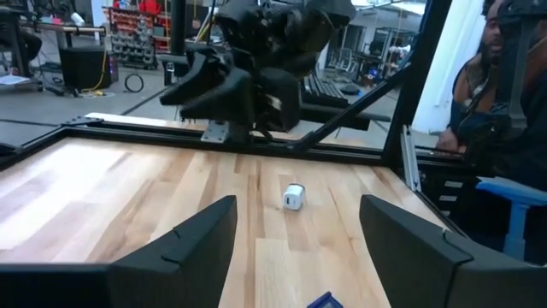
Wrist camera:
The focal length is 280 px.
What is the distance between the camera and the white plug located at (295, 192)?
Depth: 43.8 cm.
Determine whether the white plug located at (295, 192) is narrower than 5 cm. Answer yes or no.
yes
